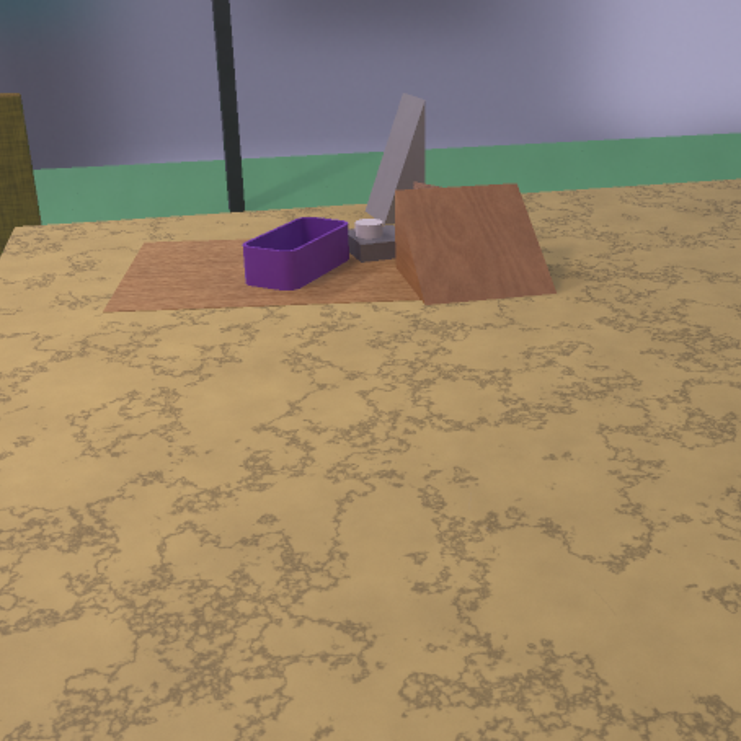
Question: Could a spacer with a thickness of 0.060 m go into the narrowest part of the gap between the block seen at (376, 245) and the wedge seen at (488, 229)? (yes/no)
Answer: no

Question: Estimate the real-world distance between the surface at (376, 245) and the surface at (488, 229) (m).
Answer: about 0.138 m

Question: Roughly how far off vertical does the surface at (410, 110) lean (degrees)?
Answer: about 20 degrees

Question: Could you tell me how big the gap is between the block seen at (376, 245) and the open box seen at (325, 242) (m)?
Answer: about 0.007 m

